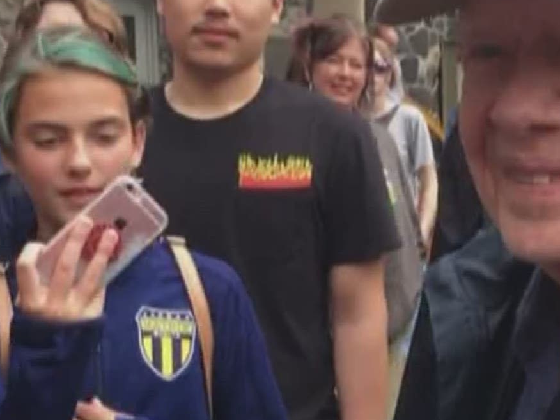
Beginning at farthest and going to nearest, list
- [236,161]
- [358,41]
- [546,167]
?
[358,41] > [236,161] > [546,167]

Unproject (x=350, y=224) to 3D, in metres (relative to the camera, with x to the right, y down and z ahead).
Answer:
(0.14, 0.03, 2.67)

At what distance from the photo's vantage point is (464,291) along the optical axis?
1.68 metres

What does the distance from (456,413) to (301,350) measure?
1110mm

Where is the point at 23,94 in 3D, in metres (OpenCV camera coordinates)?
(-0.41, -0.18, 2.17)

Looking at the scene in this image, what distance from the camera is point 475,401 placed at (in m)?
1.60

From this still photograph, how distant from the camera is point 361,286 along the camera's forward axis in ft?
8.88

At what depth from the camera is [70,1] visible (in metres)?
3.07

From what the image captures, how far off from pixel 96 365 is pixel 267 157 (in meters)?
0.70

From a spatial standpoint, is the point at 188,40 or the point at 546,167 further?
the point at 188,40

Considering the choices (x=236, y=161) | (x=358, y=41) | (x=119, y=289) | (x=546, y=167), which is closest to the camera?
(x=546, y=167)

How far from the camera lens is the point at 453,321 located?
1.64 m

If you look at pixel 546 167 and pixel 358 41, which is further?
pixel 358 41

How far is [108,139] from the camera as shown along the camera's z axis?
2.18 meters

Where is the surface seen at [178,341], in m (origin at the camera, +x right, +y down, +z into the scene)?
(-0.16, 0.20, 2.09)

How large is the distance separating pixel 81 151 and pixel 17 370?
0.41 metres

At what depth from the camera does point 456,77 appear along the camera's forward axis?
11.0 metres

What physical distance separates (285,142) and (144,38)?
5384mm

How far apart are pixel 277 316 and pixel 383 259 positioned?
88 cm

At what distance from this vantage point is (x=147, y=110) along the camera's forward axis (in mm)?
2324

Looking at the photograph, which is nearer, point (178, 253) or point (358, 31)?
point (178, 253)

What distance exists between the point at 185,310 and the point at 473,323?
62 centimetres

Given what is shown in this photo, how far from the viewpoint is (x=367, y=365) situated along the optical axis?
9.02 ft
